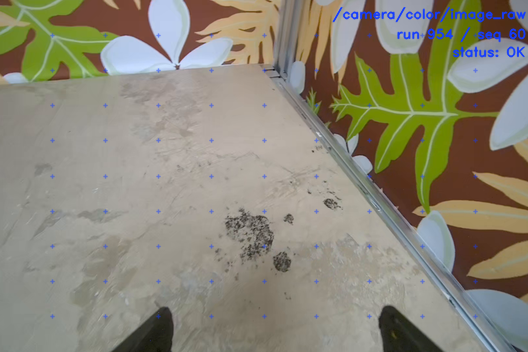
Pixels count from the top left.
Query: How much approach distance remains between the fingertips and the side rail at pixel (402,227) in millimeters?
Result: 192 millimetres or so.
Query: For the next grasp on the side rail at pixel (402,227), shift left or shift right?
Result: I'd say right.
